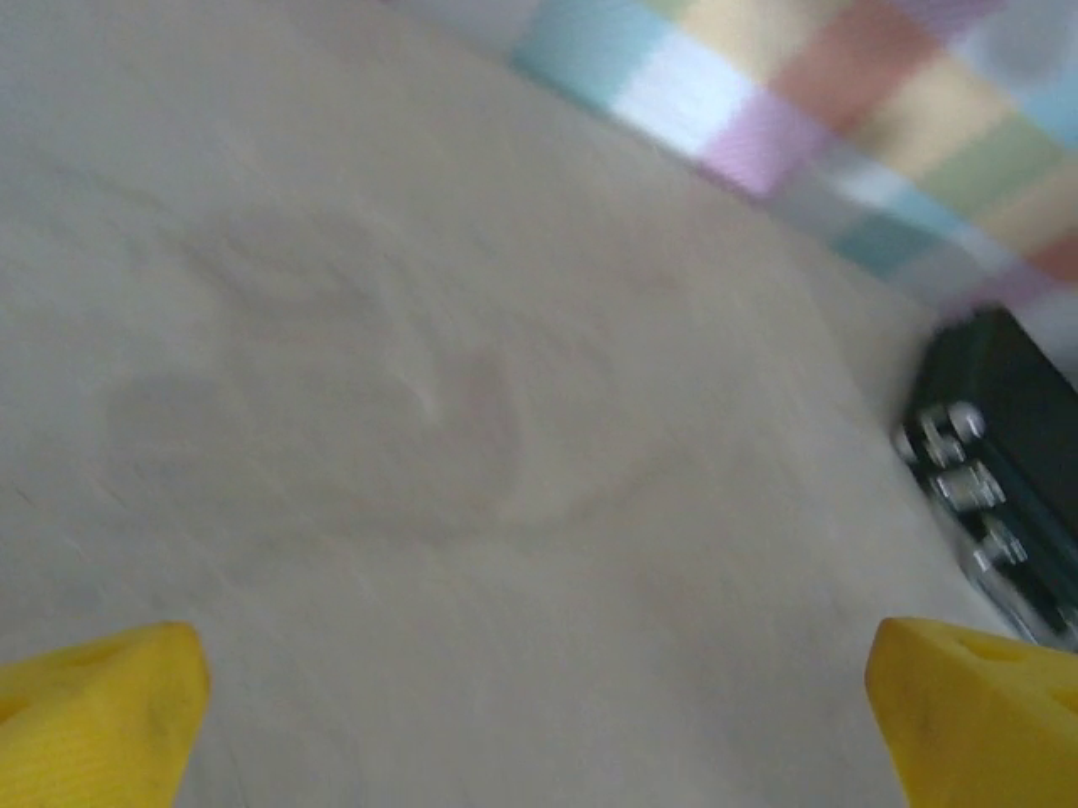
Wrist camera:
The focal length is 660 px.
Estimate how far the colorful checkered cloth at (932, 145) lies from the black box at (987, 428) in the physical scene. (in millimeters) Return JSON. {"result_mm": 233}
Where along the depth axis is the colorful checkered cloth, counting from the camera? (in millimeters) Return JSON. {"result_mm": 528}
